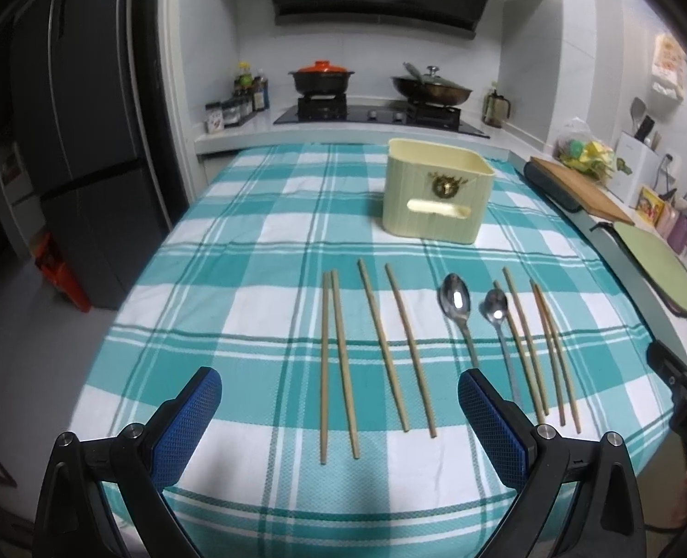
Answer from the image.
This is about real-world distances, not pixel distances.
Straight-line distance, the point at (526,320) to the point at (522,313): 1 centimeter.
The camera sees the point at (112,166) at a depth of 70 centimeters.
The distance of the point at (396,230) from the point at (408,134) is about 49 centimeters.
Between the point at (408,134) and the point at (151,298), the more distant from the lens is the point at (408,134).
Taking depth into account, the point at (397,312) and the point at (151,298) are 33 centimeters apart.
